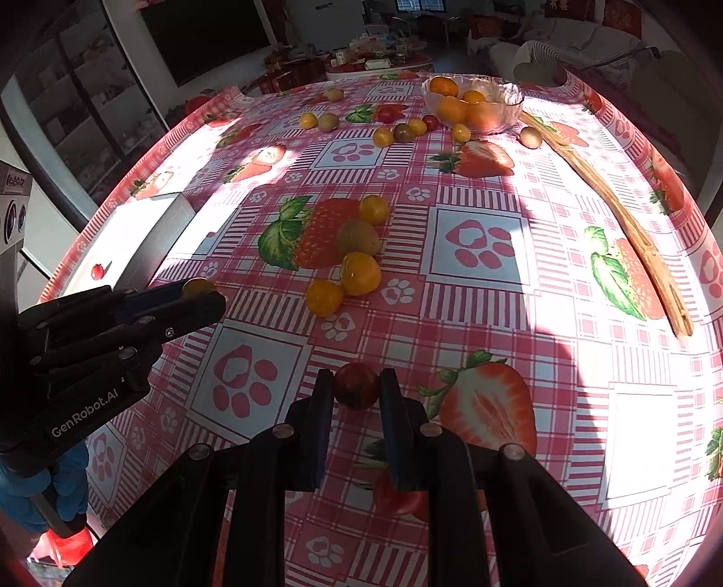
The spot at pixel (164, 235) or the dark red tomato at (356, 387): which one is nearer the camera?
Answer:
The dark red tomato at (356, 387)
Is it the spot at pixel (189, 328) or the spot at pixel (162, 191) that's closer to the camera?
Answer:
The spot at pixel (189, 328)
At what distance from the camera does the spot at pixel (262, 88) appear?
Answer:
~223.3 centimeters
